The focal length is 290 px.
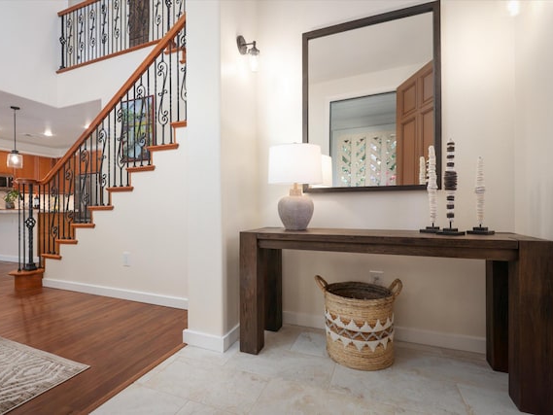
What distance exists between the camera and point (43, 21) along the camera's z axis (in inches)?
171

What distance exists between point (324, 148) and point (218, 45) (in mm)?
994

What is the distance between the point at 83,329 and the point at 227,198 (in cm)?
153

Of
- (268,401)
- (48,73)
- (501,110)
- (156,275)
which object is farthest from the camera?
(48,73)

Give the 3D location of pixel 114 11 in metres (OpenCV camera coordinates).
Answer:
(-2.75, -3.32, 4.74)

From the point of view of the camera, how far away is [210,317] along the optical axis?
1.88m

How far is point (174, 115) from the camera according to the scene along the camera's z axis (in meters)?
3.79

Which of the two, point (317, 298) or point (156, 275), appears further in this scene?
point (156, 275)

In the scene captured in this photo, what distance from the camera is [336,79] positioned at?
212 cm

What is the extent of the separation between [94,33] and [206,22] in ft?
13.8

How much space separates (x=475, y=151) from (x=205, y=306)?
6.56ft

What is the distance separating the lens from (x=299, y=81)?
2.20 metres

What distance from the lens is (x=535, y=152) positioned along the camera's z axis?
1.57 metres

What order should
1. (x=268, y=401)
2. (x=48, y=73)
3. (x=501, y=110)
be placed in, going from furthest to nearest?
(x=48, y=73)
(x=501, y=110)
(x=268, y=401)

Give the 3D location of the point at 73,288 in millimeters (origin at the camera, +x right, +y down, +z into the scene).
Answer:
(-2294, 910, 3146)

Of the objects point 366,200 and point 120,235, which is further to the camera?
point 120,235

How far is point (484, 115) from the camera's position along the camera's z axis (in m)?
1.82

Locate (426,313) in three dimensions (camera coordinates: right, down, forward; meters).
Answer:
(1.00, 0.71, 1.95)

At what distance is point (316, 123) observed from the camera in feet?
7.05

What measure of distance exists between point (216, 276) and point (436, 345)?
151cm

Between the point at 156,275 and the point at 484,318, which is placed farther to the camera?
the point at 156,275

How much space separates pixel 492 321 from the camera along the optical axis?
5.42 ft

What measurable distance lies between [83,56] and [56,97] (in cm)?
81
